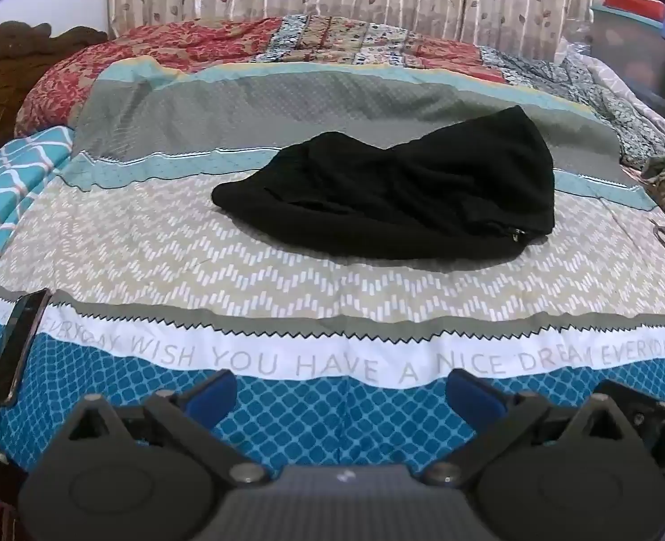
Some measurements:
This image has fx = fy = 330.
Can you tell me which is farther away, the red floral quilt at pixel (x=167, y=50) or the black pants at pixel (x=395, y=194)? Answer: It's the red floral quilt.
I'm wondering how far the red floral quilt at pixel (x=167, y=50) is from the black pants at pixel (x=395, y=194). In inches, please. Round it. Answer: Straight line: 35 inches.
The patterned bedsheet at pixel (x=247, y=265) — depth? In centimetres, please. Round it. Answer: Around 33 centimetres.
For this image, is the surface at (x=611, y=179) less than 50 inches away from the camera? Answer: Yes
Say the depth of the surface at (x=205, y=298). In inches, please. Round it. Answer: Somewhere near 12 inches.
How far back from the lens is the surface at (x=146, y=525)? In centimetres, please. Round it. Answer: 4 centimetres from the camera.
